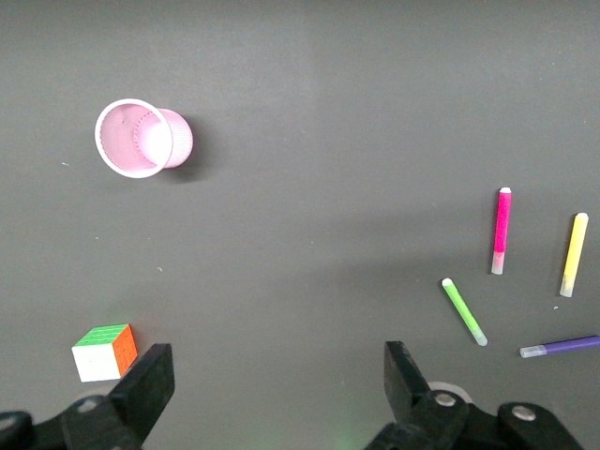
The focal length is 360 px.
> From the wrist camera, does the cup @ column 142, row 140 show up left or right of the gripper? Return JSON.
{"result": "left"}
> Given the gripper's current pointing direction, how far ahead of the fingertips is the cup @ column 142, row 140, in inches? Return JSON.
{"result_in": 14}
